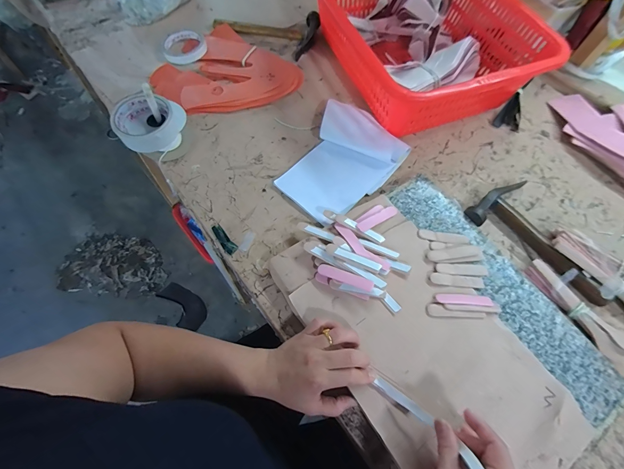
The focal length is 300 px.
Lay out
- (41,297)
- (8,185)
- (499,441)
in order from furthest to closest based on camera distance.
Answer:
(8,185) → (41,297) → (499,441)

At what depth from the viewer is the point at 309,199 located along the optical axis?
0.502 metres

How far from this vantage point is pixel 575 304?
0.422 metres

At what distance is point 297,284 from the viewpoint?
0.416 meters

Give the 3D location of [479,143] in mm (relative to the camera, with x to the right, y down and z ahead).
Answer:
(314, -169, 566)

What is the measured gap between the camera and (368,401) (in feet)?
1.178

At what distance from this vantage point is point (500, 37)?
25.21 inches

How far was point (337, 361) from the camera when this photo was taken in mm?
339

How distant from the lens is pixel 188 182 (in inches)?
19.82

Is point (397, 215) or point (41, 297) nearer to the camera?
point (397, 215)

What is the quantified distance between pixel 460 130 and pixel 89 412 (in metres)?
0.656

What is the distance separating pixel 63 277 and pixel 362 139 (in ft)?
3.926

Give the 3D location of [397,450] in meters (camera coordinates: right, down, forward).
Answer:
(0.097, 0.243, 0.341)

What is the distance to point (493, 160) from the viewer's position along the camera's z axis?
55.2cm

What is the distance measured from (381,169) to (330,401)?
14.09 inches

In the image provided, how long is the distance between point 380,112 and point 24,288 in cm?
133.4

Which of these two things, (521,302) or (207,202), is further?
(207,202)

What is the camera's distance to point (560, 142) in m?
0.573

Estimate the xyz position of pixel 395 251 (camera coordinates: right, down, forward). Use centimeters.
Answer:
(12.2, 2.4, 44.0)

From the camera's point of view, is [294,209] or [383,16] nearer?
[294,209]

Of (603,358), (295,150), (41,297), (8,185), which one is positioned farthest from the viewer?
(8,185)

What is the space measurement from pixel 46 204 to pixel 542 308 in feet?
5.222

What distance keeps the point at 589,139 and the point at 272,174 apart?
1.884ft
